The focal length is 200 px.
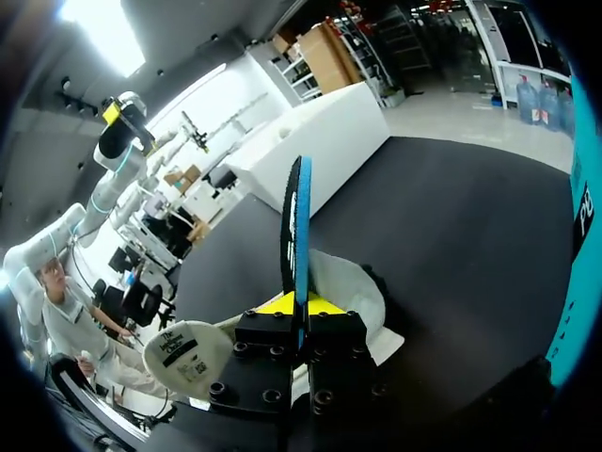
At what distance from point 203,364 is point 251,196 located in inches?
22.29

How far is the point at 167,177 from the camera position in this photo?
134.50 inches

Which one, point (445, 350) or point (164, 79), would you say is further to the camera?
point (164, 79)

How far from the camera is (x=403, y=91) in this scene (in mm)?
2509

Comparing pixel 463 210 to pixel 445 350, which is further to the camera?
pixel 463 210

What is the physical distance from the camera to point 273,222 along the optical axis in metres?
0.431

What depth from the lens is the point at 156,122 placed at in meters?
3.258

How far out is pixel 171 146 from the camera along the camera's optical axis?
1.821 m

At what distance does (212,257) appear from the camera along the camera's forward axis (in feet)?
1.664

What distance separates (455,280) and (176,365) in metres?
0.258

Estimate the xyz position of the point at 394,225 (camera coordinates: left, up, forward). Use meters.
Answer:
(-0.120, -0.005, 0.242)

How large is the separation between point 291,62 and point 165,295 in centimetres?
553.1

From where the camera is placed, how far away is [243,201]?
65.7 centimetres

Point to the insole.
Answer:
[293, 217]

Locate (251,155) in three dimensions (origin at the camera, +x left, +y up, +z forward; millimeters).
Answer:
(168, 218, 618)

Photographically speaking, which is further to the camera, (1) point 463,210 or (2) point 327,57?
(2) point 327,57

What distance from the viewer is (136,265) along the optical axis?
4.955 ft

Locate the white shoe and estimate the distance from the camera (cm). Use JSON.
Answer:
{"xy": [350, 285], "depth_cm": 12.6}

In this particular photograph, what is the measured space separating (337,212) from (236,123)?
3.911 m
